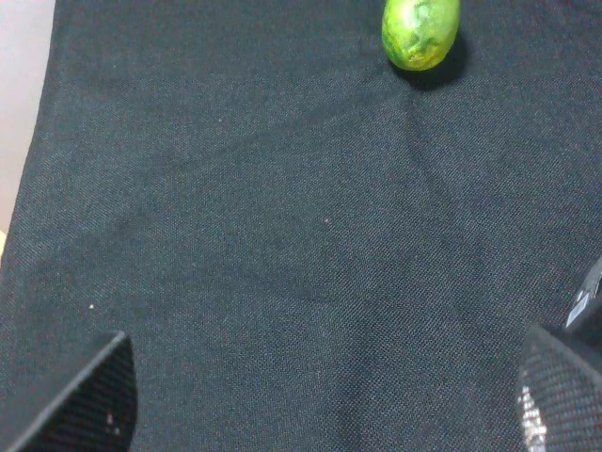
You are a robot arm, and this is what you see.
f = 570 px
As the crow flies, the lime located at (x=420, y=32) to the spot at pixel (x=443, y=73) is 5.4 cm.
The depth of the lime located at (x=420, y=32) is 44.3 cm.
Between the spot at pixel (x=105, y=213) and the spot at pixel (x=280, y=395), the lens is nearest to the spot at pixel (x=280, y=395).
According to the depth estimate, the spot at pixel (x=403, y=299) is 38.4 cm from the camera.
